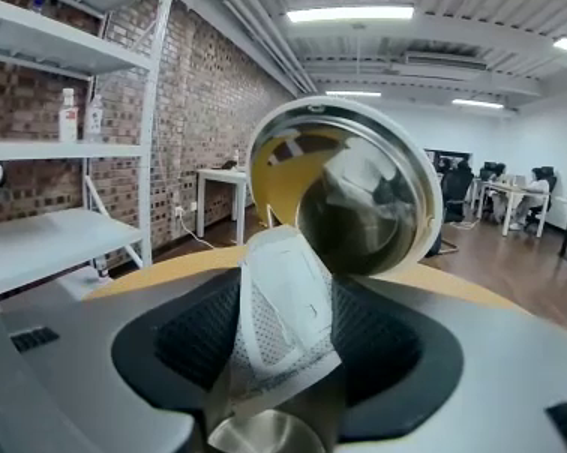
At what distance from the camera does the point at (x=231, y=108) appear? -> about 2.483 m
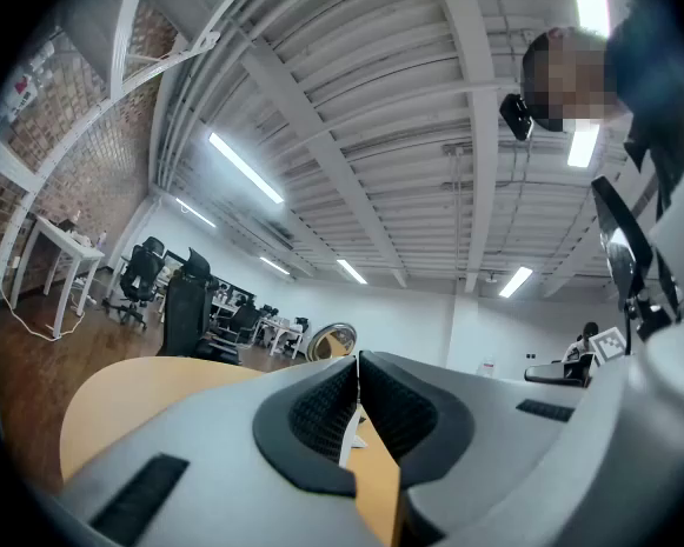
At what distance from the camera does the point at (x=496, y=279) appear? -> about 2.480 m
